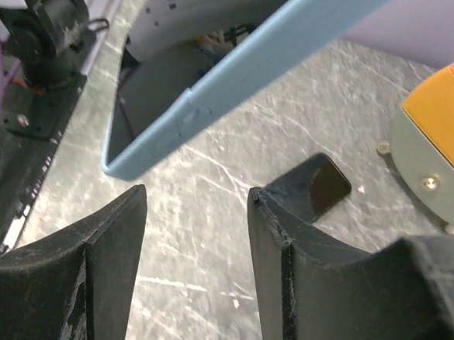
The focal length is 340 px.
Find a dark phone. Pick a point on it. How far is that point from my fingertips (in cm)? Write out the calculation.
Where the fingertips would meet: pixel (197, 194), depth ≈ 14.9 cm
Dark phone: pixel (312, 188), depth ≈ 47.6 cm
Ahead = object depth − fingertip depth = 47.6 − 14.9 = 32.7 cm
Right of the fingertips ≈ 15.0 cm
Down from the fingertips ≈ 3.2 cm
Total distance = √(ahead² + right² + down²) = √(32.7² + 15.0² + 3.2²) = 36.1 cm
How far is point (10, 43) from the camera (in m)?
0.37
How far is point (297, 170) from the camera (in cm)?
48.3
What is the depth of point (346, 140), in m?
0.55
